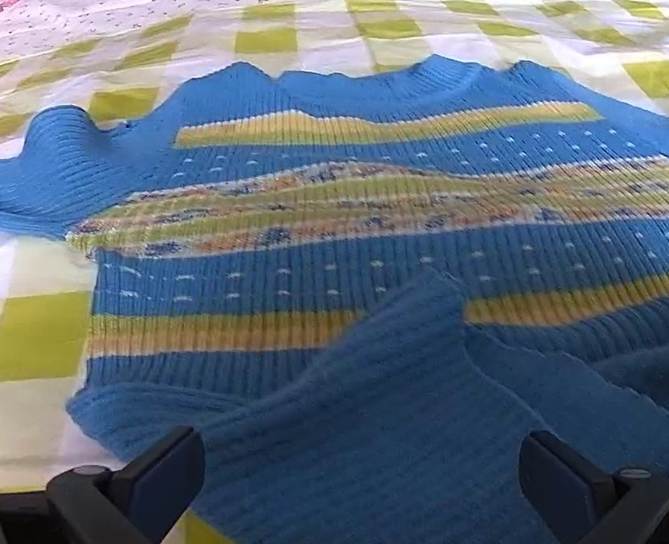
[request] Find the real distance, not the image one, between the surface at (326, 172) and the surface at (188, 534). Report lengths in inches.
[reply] 7.8 inches
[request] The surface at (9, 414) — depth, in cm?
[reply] 22.5 centimetres
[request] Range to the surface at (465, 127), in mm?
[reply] 357 millimetres
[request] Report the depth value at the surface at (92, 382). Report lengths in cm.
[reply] 23.0 centimetres
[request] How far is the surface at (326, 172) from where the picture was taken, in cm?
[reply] 31.4 centimetres
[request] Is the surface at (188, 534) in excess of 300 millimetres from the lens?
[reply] nope
